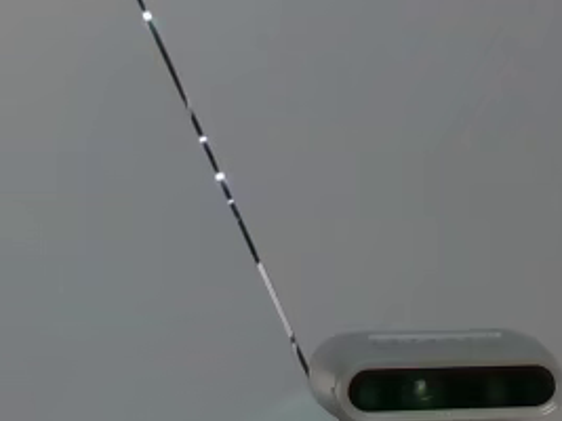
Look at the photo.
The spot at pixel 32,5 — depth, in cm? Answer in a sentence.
The spot at pixel 32,5 sits 91 cm from the camera.
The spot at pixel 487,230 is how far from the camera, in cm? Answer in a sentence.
The estimated depth of the spot at pixel 487,230 from the camera is 92 cm.
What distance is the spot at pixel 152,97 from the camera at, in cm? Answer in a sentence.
The spot at pixel 152,97 sits 91 cm from the camera.
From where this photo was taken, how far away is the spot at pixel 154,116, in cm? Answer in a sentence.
The picture puts the spot at pixel 154,116 at a depth of 90 cm.
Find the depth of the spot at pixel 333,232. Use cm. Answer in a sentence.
In this image, the depth of the spot at pixel 333,232 is roughly 91 cm.
